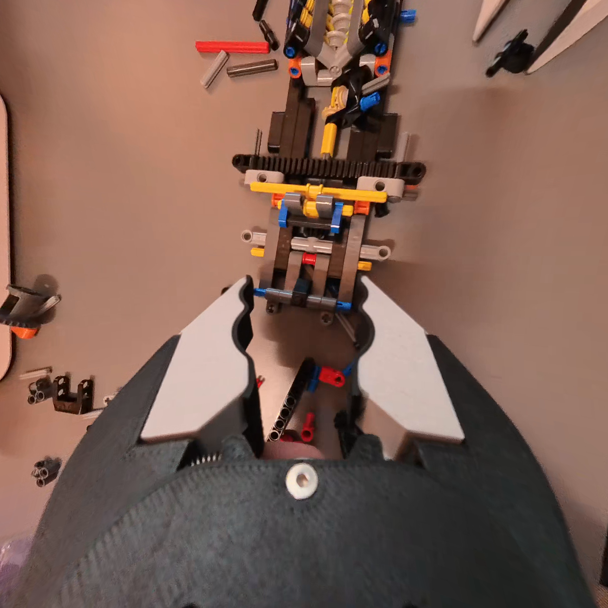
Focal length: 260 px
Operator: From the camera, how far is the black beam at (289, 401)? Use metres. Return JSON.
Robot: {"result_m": 0.16}
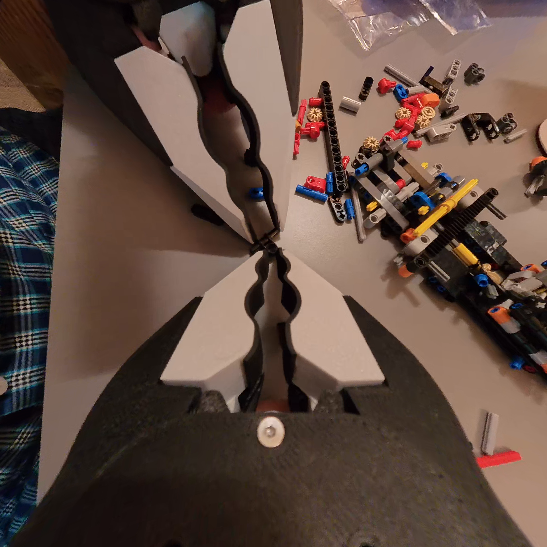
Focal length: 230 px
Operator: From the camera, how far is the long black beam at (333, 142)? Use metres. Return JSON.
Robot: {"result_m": 0.18}
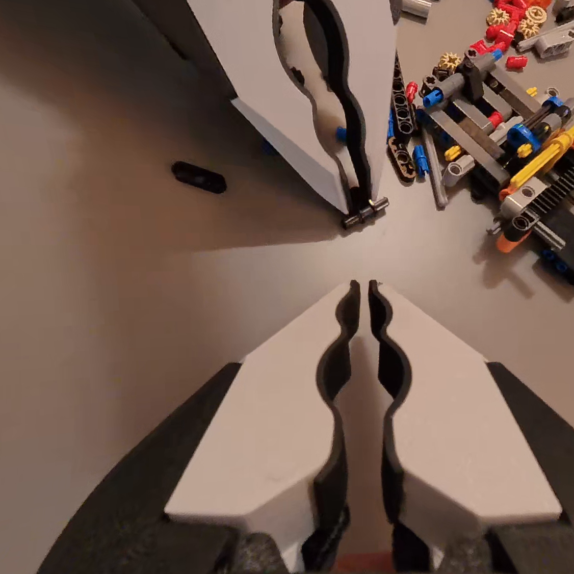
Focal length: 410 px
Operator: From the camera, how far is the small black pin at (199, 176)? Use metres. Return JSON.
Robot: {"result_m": 0.19}
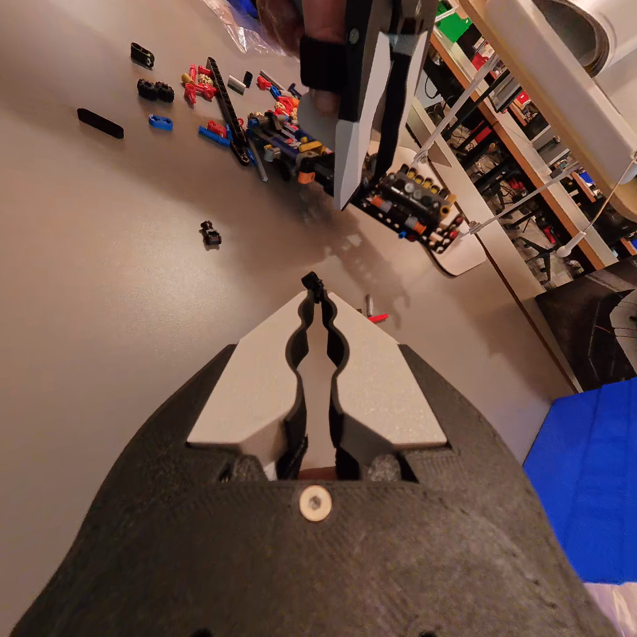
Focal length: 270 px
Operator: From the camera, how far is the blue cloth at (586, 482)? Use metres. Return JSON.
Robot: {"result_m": 0.19}
